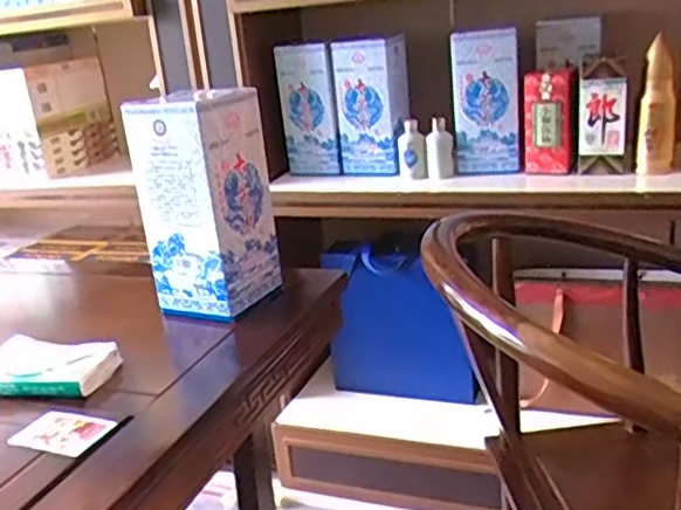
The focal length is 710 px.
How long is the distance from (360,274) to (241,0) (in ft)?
2.07

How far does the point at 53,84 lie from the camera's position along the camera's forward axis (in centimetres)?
180.4

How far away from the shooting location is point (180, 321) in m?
0.96

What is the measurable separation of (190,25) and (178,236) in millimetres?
761

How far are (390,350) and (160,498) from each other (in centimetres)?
102.1

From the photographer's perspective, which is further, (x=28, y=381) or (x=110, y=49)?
(x=110, y=49)

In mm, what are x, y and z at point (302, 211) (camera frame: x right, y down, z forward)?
(-84, -97, 1581)

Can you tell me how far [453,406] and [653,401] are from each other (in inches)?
43.50

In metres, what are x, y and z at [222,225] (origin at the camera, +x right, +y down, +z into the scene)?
(-0.146, -0.037, 0.883)

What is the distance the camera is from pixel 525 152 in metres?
1.44

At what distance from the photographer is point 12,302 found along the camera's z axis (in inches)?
80.40

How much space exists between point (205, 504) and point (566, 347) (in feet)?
4.44

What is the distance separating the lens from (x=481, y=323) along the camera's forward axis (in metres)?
0.60

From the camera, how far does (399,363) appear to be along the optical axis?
1650 mm

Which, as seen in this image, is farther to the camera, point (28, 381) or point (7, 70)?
point (7, 70)

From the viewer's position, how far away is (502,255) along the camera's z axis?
96.7 cm

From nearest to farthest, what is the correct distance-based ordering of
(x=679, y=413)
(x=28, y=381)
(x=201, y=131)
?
(x=679, y=413)
(x=28, y=381)
(x=201, y=131)

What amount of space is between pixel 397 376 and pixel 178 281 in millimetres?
851

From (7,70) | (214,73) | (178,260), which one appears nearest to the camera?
(178,260)

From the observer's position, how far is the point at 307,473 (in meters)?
1.65

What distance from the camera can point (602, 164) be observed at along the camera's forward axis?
1382 millimetres

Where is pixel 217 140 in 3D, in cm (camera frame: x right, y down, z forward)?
(-15.1, -14.0, 87.1)

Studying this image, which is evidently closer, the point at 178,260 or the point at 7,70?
the point at 178,260
